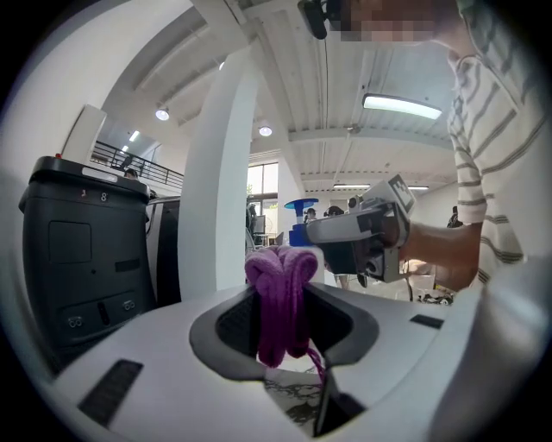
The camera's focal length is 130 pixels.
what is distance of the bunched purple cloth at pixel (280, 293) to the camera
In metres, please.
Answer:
0.087 metres.
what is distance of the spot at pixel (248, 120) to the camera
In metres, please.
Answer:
0.603 metres.
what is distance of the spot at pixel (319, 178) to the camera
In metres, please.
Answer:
3.767 metres.
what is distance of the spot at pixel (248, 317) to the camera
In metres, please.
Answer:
0.079 metres.
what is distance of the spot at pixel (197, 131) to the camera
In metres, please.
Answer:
0.514 metres.
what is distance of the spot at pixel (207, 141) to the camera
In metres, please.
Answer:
0.480 metres.
